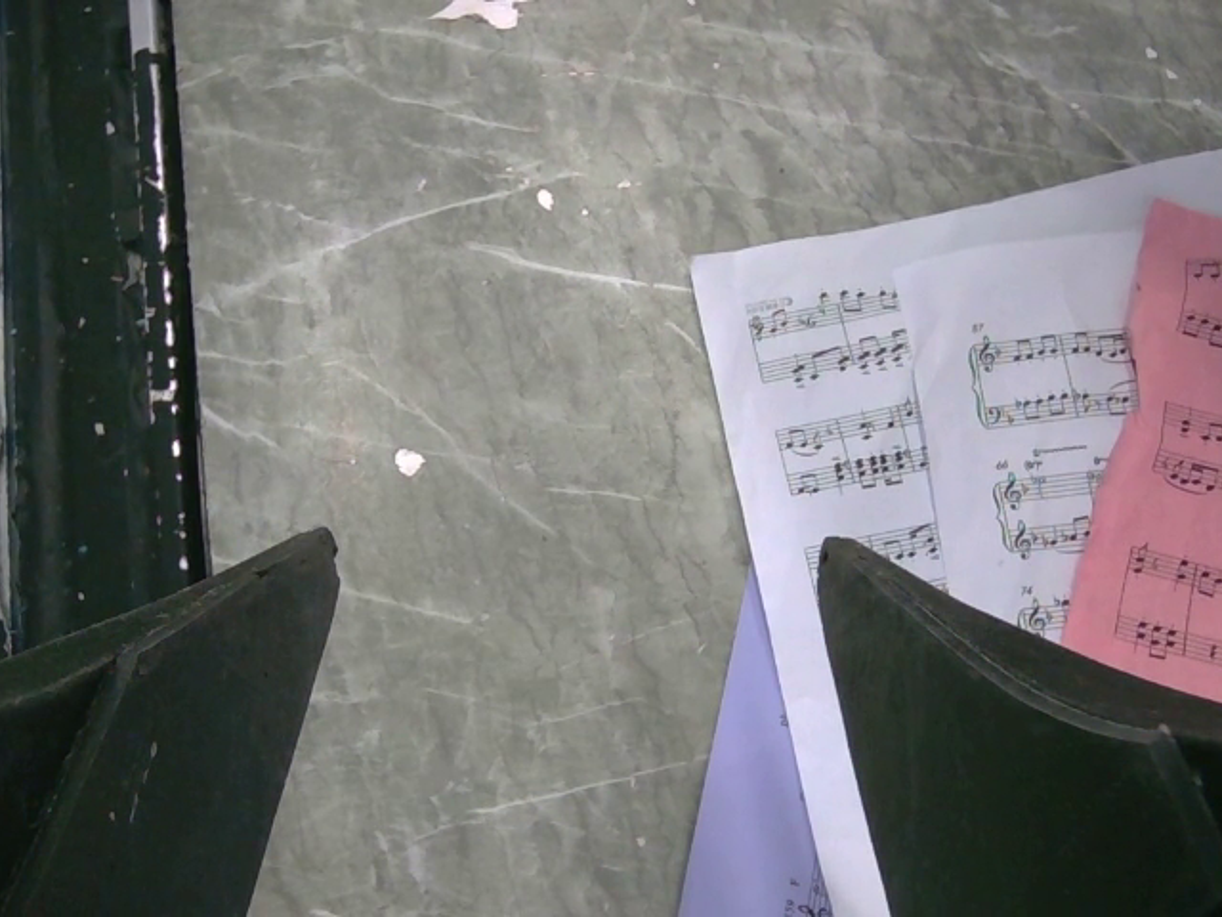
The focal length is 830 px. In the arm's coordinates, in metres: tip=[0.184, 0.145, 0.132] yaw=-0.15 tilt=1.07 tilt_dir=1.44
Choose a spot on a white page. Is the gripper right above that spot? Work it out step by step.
White page: at (1018, 306)
Going straight down, the gripper lands at: (607, 586)
Offset right in the image ≈ 0.139 m
Offset up in the image ≈ 0.092 m
Image right, in the arm's axes = (cos(yaw), sin(yaw)) = (cos(-0.15), sin(-0.15)) = (0.989, -0.149)
Image up, in the arm's axes = (-sin(yaw), cos(yaw)) = (0.149, 0.989)
Move = offset right × image right + offset up × image up = 0.139 × (0.989, -0.149) + 0.092 × (0.149, 0.989) = (0.151, 0.070) m
New position = tip + move = (0.184, 0.145) + (0.151, 0.070) = (0.335, 0.215) m
Distance to move = √(0.151² + 0.070²) = 0.166 m
Lined up (within 0.02 m)? 0.166 ≥ 0.02, so no
